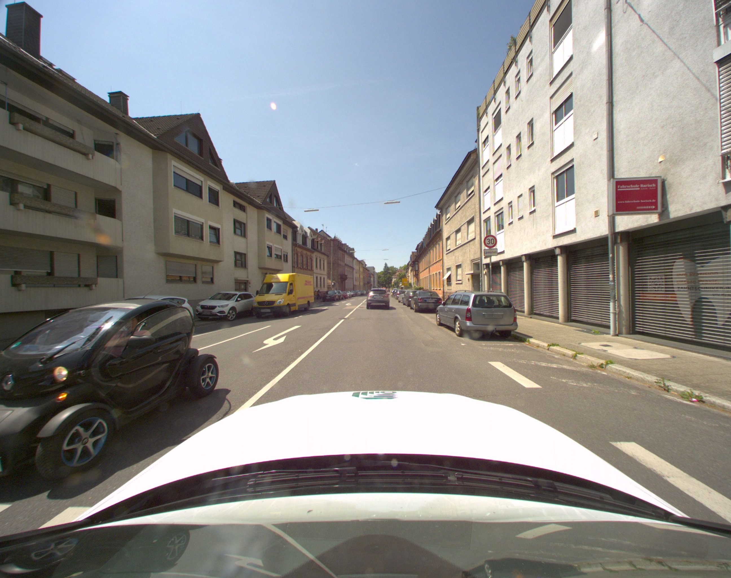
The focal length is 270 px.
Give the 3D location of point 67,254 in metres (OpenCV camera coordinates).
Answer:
(-13.42, -1.43, 12.10)

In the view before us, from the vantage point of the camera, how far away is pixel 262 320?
1540 cm

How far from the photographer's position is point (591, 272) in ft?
28.7

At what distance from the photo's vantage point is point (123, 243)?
13.6 metres

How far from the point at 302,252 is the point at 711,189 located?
38.2m

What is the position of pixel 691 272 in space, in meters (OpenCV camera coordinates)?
(6.97, -0.33, 5.95)

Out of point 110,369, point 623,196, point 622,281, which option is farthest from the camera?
point 622,281

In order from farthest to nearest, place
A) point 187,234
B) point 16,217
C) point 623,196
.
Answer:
point 187,234 > point 16,217 > point 623,196

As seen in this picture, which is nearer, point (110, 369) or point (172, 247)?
point (110, 369)

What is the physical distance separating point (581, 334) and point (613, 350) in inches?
71.6

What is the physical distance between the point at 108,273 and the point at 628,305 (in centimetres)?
2071

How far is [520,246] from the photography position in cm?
1251

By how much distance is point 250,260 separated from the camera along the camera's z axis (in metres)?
25.6

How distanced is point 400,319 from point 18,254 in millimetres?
15487

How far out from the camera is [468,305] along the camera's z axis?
8.21m

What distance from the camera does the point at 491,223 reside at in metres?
15.8

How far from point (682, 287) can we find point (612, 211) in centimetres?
229

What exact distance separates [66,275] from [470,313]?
1689 cm

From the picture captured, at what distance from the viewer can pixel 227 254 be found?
22.0 m

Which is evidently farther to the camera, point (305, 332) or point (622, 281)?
point (305, 332)

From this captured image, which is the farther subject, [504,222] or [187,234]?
[187,234]

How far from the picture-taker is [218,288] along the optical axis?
20786 mm

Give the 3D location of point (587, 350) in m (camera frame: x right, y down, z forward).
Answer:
(4.84, 1.40, 6.12)
